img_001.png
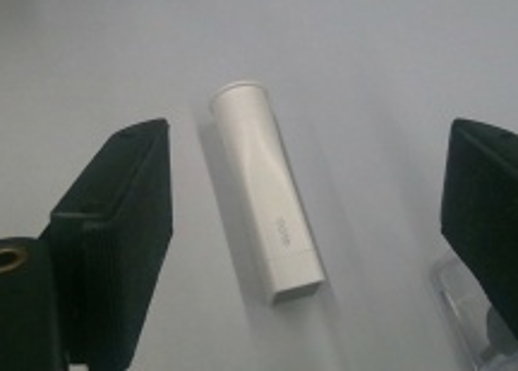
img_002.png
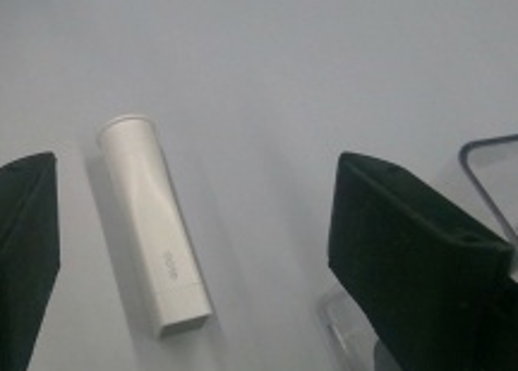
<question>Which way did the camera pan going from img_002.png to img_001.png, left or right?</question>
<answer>Left.</answer>
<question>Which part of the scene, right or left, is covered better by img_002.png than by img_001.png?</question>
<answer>Right.</answer>
